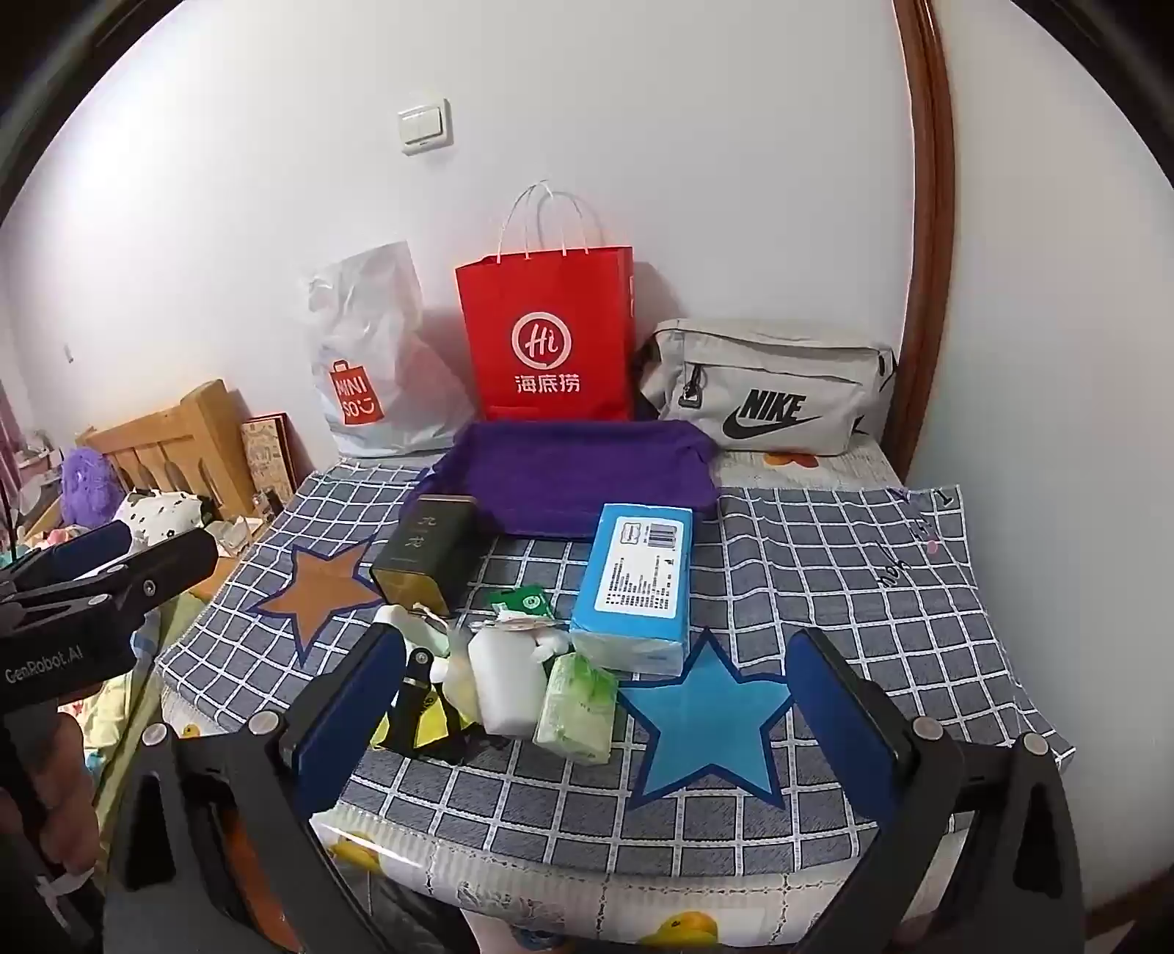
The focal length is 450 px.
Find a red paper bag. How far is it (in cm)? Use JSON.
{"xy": [548, 319], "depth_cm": 57.3}
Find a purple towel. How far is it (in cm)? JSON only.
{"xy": [540, 478], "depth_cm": 59.1}
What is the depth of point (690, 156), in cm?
51.1
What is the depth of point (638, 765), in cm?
29.3
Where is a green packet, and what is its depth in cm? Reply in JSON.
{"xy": [577, 717], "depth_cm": 28.4}
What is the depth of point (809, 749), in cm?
27.9
